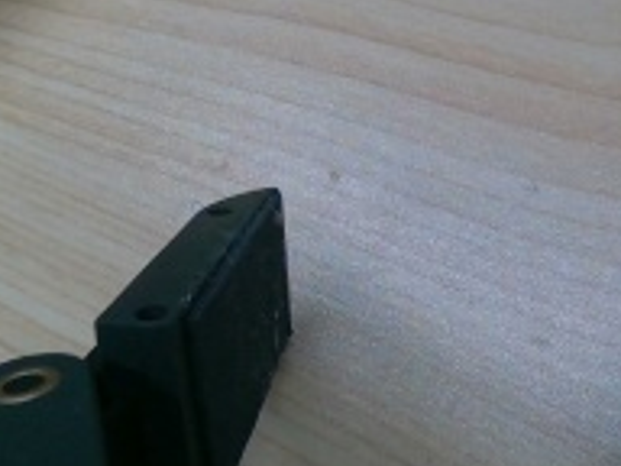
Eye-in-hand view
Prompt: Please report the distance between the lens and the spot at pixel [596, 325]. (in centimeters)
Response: 10.0 cm

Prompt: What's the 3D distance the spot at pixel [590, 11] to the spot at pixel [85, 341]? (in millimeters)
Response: 105 mm

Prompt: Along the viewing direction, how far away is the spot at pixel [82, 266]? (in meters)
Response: 0.120 m

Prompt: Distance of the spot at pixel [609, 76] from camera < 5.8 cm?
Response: nope

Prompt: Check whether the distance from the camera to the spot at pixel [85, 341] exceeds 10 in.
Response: nope

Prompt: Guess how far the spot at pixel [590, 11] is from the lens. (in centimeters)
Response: 12.7 cm

